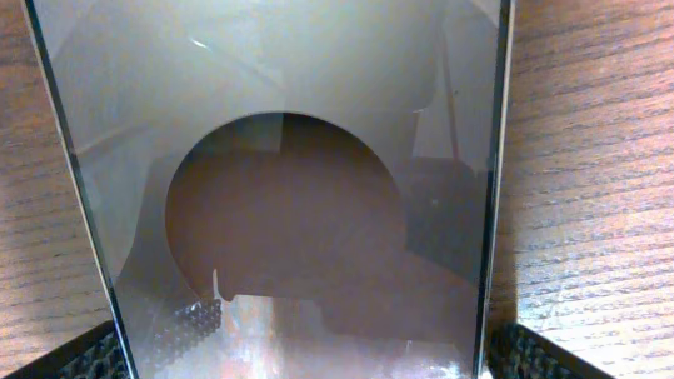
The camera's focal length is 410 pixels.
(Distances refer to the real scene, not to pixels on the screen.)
Operator: If I drew a straight line from pixel (193, 161) to pixel (352, 300), how long would it be? Reply in plain English.
Robot: distance from pixel (193, 161) to pixel (352, 300) is roughly 4.6 cm
Operator: What is the direct line distance between pixel (574, 359) and pixel (644, 367)? Reply in plain English.
Robot: Taking depth into account, pixel (574, 359) and pixel (644, 367) are 4.1 cm apart.
Operator: What's the spatial distance between pixel (86, 283) and pixel (269, 194)? Reply in plain English.
Robot: As the crow flies, pixel (86, 283) to pixel (269, 194) is 4.9 cm.
Operator: Find the depth of pixel (352, 300). Reply in plain English.
Robot: In camera coordinates, pixel (352, 300) has a depth of 9.2 cm.
Operator: Depth order question: does pixel (574, 359) come after pixel (644, 367) going away from the camera?
Robot: nope
Operator: Is pixel (269, 194) more distant from the camera than 20 cm?
Robot: nope
